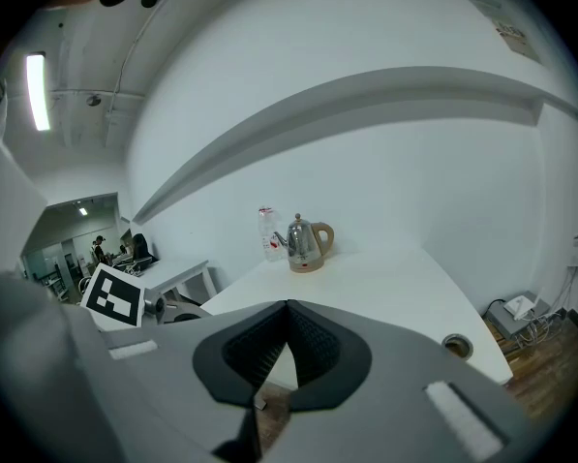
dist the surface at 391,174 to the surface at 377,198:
116mm
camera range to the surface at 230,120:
576mm
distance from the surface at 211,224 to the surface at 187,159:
485mm
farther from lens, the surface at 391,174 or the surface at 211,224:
the surface at 211,224
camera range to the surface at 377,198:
557mm
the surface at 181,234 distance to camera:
1290mm
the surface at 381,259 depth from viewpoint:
522mm
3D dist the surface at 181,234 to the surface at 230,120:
1216mm
